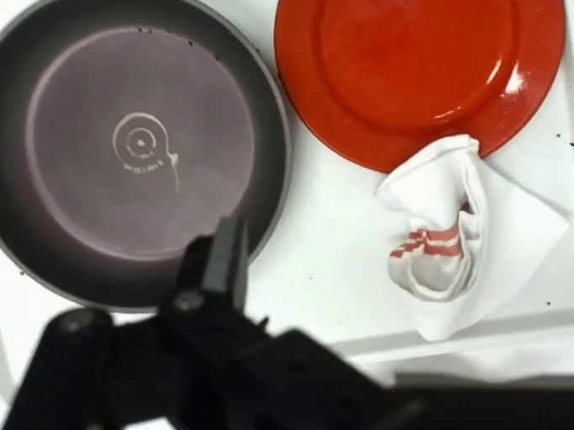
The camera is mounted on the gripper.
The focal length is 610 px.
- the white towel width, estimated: 171 mm
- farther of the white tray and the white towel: The white tray
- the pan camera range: 607 mm
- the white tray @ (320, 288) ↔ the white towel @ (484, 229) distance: 186 mm
